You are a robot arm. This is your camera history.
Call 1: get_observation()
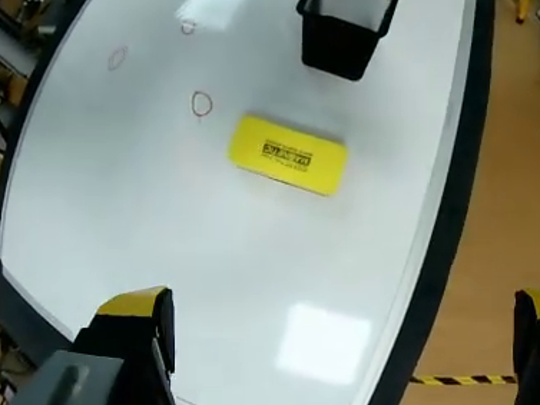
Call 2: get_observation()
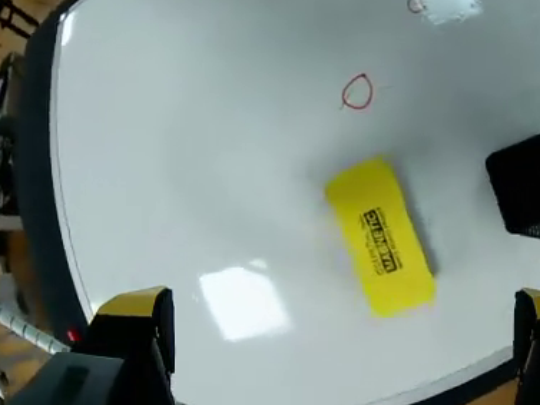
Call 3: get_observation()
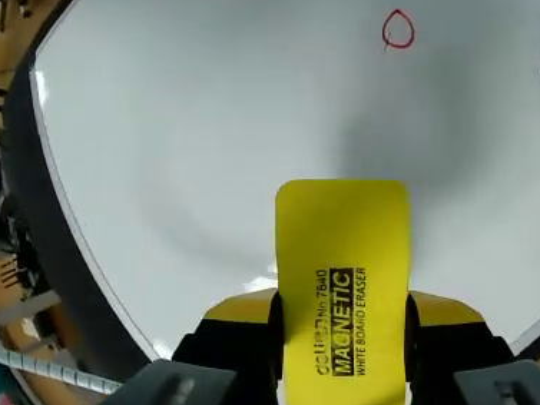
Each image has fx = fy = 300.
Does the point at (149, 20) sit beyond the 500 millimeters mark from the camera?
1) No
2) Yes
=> 1) No
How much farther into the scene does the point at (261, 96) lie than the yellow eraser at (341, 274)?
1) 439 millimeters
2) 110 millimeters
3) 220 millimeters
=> 2) 110 millimeters
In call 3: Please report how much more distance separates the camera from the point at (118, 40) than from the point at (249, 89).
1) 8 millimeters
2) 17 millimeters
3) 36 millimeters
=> 3) 36 millimeters
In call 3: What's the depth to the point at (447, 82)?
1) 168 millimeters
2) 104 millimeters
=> 1) 168 millimeters
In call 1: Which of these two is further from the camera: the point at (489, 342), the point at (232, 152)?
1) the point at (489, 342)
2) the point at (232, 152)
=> 1) the point at (489, 342)
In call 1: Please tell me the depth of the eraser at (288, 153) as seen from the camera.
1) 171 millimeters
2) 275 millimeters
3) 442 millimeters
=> 2) 275 millimeters
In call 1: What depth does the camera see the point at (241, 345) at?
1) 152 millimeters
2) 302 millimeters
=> 2) 302 millimeters
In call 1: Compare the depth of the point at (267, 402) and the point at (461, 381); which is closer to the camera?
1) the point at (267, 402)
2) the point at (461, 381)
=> 1) the point at (267, 402)
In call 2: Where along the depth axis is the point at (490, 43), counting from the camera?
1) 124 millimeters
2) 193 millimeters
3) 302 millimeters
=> 2) 193 millimeters
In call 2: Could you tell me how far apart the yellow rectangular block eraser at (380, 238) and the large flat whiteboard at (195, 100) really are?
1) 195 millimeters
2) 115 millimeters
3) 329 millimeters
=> 1) 195 millimeters
